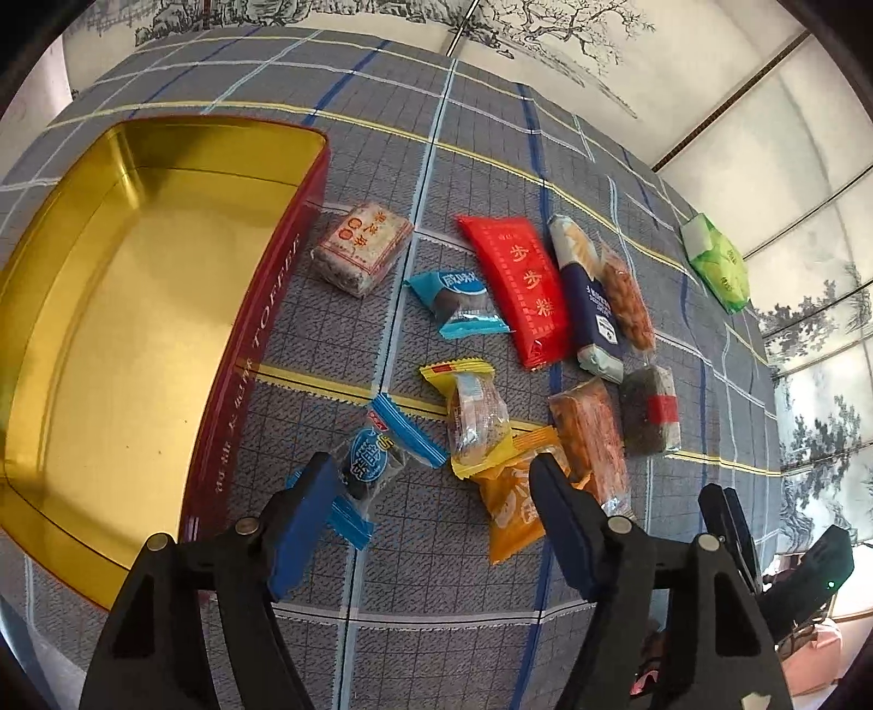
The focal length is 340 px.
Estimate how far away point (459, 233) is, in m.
0.221
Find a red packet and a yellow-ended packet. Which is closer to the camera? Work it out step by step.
Red packet: pixel (519, 272), depth ~ 21.1 cm
Yellow-ended packet: pixel (480, 435), depth ~ 16.2 cm
Depths: 16.2 < 21.1
Closer: yellow-ended packet
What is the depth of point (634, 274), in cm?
28.4
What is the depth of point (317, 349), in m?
0.167
